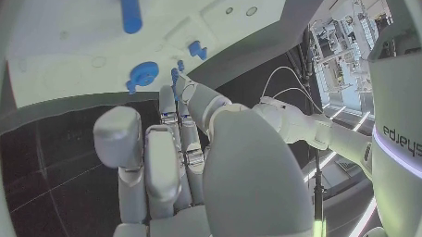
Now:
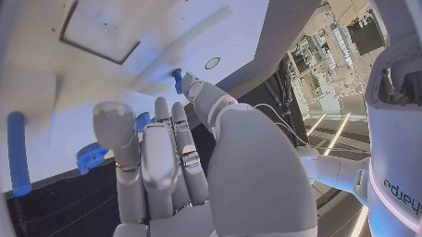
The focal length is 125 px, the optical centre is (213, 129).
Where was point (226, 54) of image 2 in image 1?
[260, 7]
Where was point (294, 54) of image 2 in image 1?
[320, 37]
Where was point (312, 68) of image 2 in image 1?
[337, 55]
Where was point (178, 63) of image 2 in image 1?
[231, 4]
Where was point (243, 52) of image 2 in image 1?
[272, 11]
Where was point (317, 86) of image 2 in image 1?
[340, 75]
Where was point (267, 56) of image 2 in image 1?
[291, 21]
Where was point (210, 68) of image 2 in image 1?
[249, 15]
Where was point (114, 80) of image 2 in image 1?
[194, 1]
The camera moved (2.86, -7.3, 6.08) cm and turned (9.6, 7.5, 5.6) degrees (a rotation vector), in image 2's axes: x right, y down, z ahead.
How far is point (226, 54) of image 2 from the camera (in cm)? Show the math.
Match in image 1: (260, 7)
Lens distortion: too large to triangulate
Estimated depth ~ 16.0 cm
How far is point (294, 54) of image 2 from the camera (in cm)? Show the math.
Match in image 1: (320, 37)
Lens distortion: too large to triangulate
Estimated depth ~ 263.7 cm
